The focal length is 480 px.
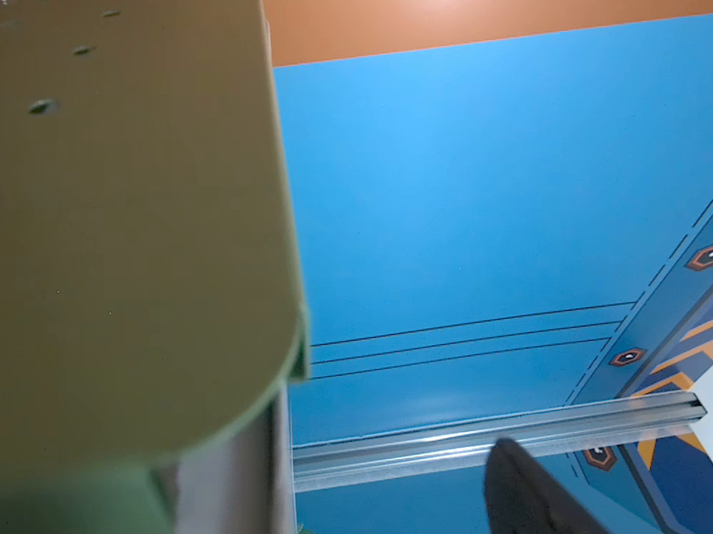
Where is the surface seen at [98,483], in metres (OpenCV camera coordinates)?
(-0.025, 0.020, 0.047)

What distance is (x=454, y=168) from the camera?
372 mm

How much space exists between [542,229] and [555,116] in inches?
4.85

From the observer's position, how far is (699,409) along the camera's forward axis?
80.6cm

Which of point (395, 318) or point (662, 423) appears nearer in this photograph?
point (395, 318)

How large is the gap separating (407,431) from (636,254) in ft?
1.288

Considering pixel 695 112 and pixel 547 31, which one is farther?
pixel 695 112

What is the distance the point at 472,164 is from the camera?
1.223 feet

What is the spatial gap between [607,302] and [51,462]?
2.000 ft

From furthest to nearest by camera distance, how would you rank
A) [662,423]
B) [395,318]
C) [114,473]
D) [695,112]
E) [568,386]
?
1. [662,423]
2. [568,386]
3. [395,318]
4. [695,112]
5. [114,473]

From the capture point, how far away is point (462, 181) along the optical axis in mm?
385

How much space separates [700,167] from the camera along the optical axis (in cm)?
42.6

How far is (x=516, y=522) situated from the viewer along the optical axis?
9.6 cm

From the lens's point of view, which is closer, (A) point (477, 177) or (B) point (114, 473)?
(B) point (114, 473)

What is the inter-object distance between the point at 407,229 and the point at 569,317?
0.878 ft

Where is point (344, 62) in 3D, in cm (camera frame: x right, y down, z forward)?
(-0.9, -11.8, 28.2)

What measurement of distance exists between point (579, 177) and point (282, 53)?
26.5 centimetres

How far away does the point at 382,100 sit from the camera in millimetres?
310

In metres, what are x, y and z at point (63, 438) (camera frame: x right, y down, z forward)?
(-0.029, 0.016, 0.047)

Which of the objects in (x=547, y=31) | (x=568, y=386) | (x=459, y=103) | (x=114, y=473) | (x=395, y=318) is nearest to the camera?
(x=114, y=473)

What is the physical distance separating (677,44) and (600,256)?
216mm

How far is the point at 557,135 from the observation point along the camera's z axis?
1.207 ft

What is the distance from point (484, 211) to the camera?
41.9 centimetres
